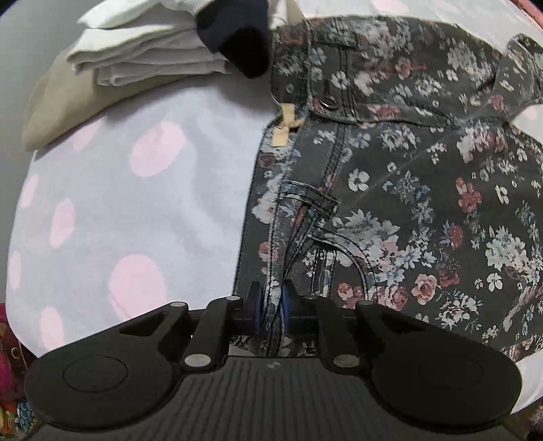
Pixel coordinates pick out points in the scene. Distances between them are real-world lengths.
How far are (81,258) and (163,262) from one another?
13.5 cm

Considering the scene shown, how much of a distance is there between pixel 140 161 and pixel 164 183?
0.053m

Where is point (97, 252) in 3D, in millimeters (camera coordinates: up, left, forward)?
(-27, 205, 245)

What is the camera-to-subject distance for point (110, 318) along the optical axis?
22.5 cm

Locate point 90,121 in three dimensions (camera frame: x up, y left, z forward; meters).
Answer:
(0.170, 0.286, 0.296)

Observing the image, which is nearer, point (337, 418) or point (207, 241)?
point (337, 418)

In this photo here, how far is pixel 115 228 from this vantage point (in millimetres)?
247

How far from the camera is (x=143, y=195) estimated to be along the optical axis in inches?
9.78

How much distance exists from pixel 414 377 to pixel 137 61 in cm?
29.7

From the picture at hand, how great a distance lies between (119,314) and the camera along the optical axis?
0.732ft

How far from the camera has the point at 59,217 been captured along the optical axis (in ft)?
0.903

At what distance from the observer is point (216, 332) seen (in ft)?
0.251

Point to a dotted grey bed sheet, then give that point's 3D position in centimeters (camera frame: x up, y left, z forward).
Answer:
[143, 210], at (2.0, 13.8, 24.4)

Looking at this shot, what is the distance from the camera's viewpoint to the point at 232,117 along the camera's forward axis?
0.248 m

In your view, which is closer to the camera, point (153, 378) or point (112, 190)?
point (153, 378)

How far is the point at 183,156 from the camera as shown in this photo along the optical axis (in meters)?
0.249

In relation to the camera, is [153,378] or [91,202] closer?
[153,378]

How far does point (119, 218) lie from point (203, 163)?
0.116 m
